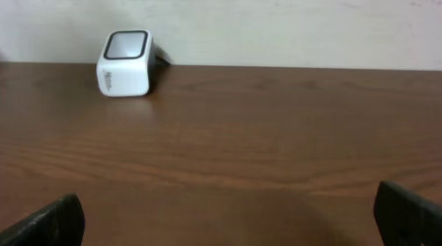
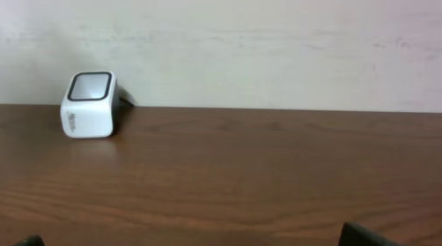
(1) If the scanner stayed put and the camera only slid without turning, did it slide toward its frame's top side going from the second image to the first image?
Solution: No.
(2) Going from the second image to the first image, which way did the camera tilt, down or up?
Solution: Down.
